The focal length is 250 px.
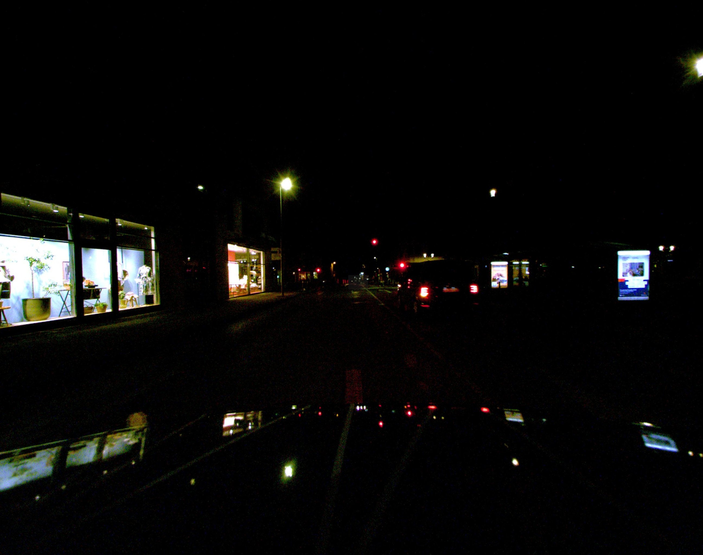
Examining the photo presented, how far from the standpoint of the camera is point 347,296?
18878mm

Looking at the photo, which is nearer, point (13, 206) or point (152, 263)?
point (13, 206)

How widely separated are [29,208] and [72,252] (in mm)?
1469

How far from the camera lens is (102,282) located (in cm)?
885

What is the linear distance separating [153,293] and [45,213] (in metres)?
3.85

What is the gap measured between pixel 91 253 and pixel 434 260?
3657cm

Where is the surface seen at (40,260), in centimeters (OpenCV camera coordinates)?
(-895, -56, 708)

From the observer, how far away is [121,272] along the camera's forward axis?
9.57 meters

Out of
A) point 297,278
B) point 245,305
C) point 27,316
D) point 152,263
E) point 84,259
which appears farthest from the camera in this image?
point 297,278

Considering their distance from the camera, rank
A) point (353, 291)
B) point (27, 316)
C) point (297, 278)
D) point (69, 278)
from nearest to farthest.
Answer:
point (27, 316)
point (69, 278)
point (353, 291)
point (297, 278)

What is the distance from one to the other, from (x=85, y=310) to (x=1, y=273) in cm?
235

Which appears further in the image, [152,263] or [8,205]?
[152,263]

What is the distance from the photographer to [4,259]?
643cm

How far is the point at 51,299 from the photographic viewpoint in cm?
740

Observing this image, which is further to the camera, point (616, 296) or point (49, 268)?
point (616, 296)

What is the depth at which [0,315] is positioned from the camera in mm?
5796

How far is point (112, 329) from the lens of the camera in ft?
24.3

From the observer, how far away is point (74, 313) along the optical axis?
23.9ft

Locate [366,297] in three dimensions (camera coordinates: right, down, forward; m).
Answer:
(0.99, 1.25, 18.19)

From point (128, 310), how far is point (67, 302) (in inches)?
74.2

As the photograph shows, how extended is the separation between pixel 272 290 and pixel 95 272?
1450cm

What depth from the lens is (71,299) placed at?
7272mm

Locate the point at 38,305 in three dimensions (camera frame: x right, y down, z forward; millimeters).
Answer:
(-8413, 674, 6615)
